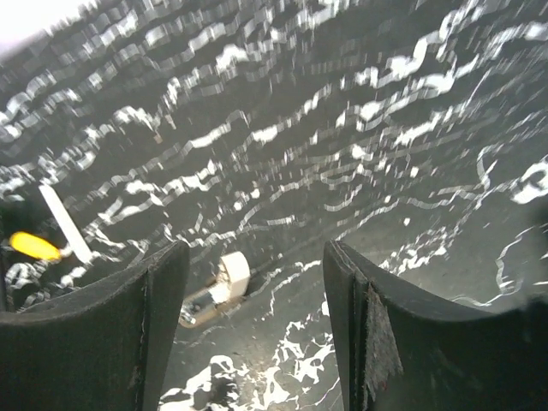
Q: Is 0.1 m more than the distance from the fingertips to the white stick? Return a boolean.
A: false
